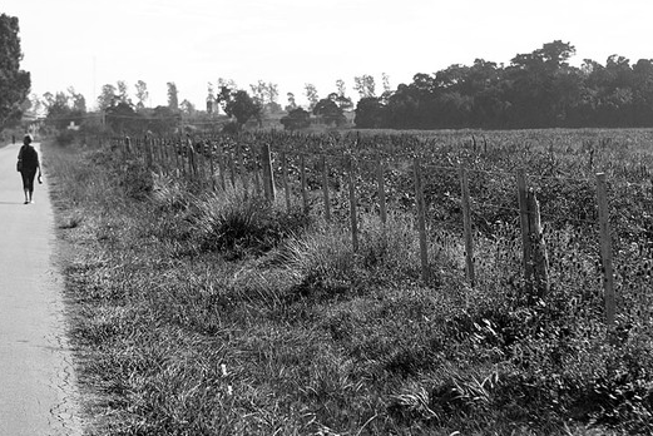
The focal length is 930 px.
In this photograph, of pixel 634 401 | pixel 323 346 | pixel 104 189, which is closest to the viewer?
pixel 634 401

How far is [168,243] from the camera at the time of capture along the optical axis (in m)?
13.5

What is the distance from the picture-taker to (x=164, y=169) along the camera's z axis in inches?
998

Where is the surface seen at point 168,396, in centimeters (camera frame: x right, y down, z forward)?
(-102, 115, 604)

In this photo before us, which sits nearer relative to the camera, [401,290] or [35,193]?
[401,290]

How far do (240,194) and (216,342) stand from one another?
658 centimetres

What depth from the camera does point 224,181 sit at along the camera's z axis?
1850 centimetres

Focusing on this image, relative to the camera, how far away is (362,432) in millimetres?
5767

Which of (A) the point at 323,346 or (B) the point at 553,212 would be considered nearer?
(A) the point at 323,346

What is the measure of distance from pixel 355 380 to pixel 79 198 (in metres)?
15.7

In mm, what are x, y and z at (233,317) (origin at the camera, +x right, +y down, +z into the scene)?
(-882, 948, 8898)

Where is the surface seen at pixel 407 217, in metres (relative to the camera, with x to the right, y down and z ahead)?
(1.03, -0.01, 11.77)

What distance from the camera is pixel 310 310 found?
894 centimetres

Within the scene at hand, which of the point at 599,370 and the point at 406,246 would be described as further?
the point at 406,246

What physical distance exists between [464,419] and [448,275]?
11.2 feet

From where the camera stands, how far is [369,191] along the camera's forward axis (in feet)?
51.3

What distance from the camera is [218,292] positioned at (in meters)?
9.83

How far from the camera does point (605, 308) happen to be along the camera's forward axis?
6.52m

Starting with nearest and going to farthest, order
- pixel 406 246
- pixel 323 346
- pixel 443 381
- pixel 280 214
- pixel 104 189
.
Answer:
pixel 443 381, pixel 323 346, pixel 406 246, pixel 280 214, pixel 104 189

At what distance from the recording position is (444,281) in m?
8.96

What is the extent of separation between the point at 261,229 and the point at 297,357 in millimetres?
5593

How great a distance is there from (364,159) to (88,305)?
42.1 feet

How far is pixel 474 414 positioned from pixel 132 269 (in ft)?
21.0
